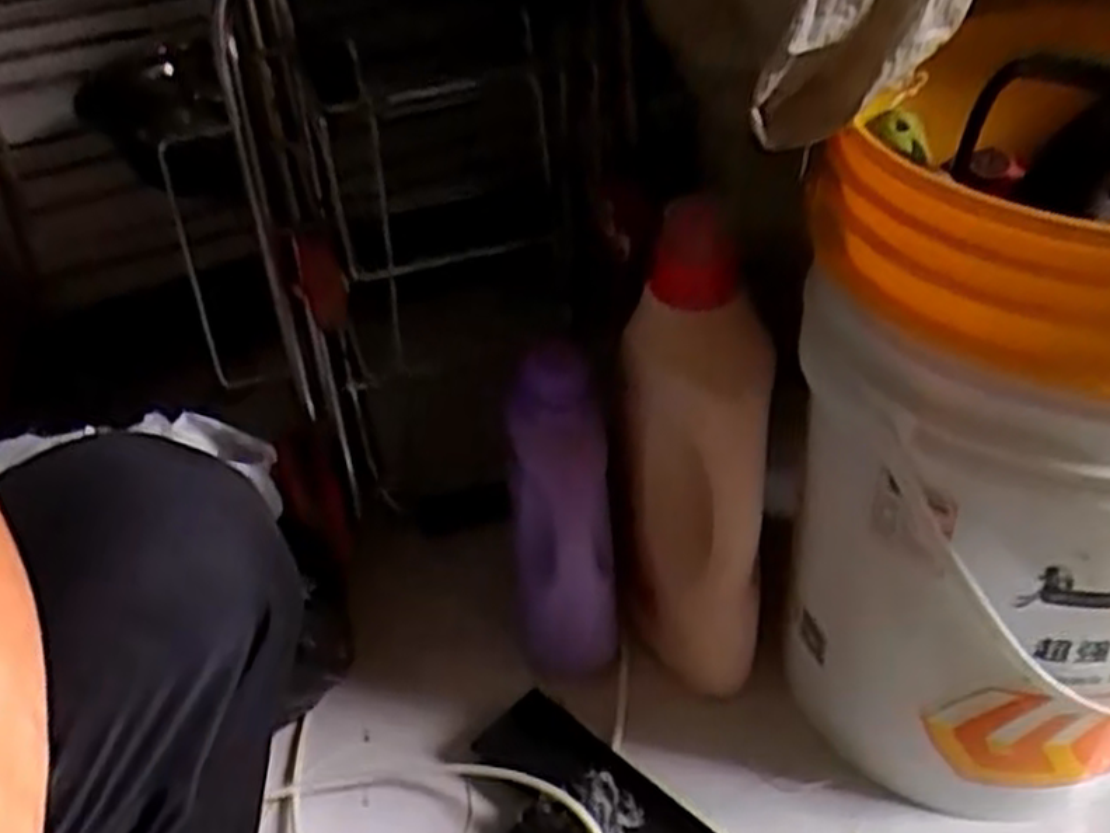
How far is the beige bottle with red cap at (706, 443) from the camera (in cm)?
74.6
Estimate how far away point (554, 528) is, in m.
0.757
